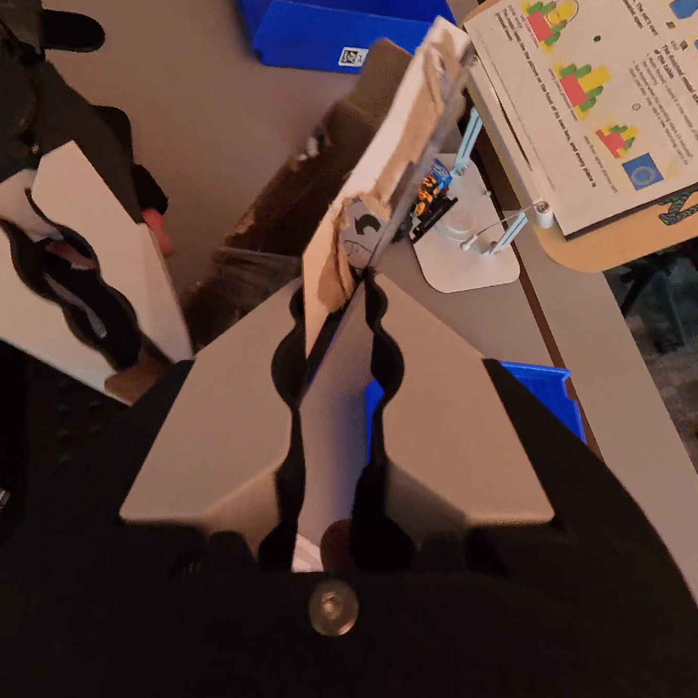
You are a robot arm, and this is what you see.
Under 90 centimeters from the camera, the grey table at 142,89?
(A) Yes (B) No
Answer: (A) Yes
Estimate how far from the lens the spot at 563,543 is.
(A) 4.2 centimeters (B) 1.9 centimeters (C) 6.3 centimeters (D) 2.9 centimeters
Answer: (C) 6.3 centimeters
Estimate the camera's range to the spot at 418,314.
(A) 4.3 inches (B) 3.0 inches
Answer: (A) 4.3 inches
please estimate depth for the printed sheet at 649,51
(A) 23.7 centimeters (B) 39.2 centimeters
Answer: (B) 39.2 centimeters
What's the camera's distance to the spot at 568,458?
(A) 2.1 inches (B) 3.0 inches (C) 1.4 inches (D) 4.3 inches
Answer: (B) 3.0 inches
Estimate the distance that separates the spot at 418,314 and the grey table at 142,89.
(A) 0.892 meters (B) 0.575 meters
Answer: (B) 0.575 meters
